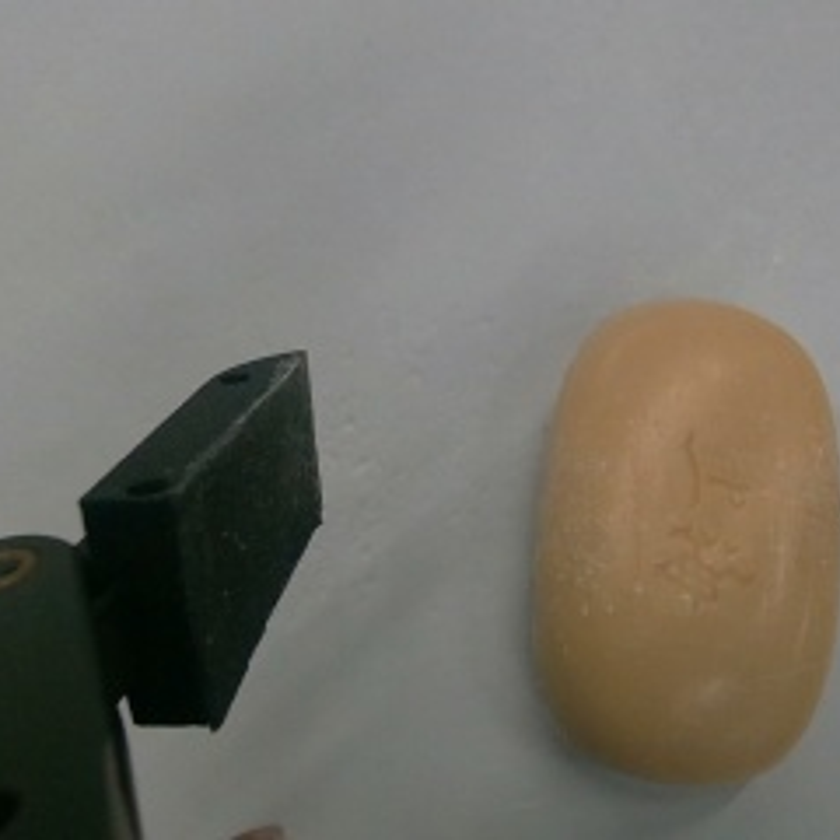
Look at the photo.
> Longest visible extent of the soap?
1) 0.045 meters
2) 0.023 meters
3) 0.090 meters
3) 0.090 meters
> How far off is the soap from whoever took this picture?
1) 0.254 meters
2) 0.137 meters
2) 0.137 meters
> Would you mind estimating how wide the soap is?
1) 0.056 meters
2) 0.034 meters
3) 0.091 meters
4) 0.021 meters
1) 0.056 meters
